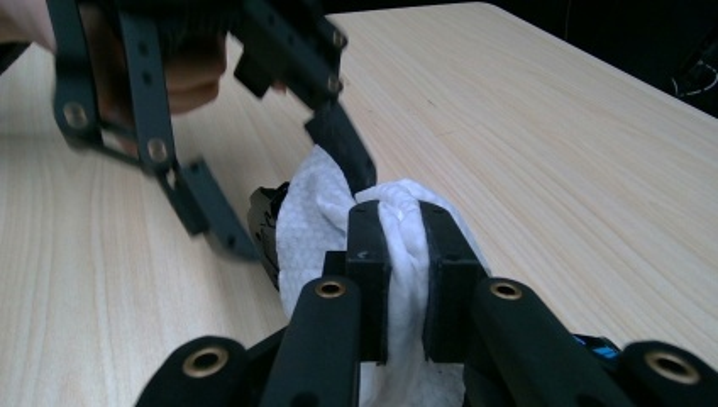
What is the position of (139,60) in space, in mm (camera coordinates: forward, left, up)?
(116, 69, 45)

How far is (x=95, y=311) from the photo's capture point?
0.172m

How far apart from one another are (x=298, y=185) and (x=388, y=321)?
0.059m

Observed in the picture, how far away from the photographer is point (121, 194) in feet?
0.737

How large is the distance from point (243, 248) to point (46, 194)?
0.179m

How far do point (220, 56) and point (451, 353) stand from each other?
6.19 inches

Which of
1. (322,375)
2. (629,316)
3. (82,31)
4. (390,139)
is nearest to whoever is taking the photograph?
(322,375)

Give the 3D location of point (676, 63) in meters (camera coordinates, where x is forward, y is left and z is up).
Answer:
(1.301, -1.131, 0.496)

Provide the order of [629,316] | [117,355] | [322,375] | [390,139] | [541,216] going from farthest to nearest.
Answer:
[390,139] > [541,216] > [629,316] > [117,355] > [322,375]

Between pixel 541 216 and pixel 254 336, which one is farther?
pixel 541 216

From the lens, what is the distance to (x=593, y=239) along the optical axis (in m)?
0.229

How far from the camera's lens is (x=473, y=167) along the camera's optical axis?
10.65 inches

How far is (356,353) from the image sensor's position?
5.4 centimetres

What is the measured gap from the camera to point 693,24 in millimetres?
1215

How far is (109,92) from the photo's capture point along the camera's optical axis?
0.118 metres

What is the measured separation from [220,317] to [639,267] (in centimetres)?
23.6

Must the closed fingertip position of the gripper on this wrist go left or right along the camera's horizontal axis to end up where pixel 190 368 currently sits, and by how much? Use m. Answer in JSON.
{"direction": "left", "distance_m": 0.033}

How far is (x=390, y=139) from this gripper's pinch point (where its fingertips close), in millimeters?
183

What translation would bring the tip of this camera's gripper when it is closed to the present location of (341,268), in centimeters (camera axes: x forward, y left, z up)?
(-2.9, 1.3, -0.8)

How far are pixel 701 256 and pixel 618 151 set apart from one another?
0.105 metres

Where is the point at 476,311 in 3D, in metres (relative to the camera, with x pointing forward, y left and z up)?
(0.066, -0.021, -0.020)

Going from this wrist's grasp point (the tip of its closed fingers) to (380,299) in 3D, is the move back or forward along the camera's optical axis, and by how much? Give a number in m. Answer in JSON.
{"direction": "back", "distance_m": 0.039}

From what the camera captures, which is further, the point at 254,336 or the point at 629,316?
the point at 629,316

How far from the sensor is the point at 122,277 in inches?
7.30

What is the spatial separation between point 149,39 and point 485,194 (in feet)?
0.683

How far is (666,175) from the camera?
0.924ft

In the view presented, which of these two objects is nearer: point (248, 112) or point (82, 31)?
point (82, 31)
